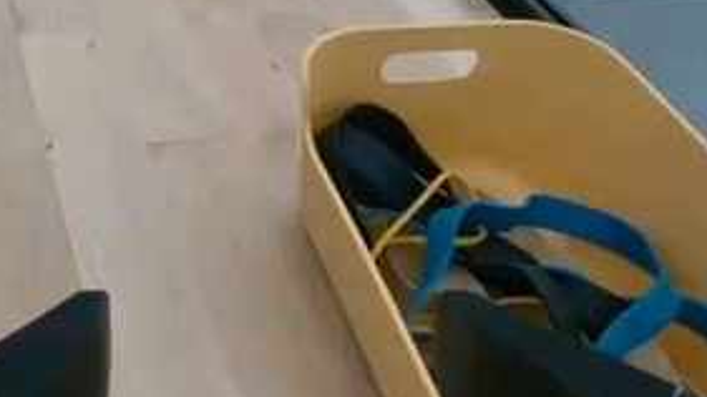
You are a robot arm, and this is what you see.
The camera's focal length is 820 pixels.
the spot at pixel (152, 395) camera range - 11.2 inches
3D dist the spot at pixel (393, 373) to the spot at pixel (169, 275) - 4.0 inches
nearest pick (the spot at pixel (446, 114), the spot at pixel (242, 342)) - the spot at pixel (242, 342)
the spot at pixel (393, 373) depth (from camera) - 11.1 inches
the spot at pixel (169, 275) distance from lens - 12.8 inches
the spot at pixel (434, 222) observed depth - 12.7 inches
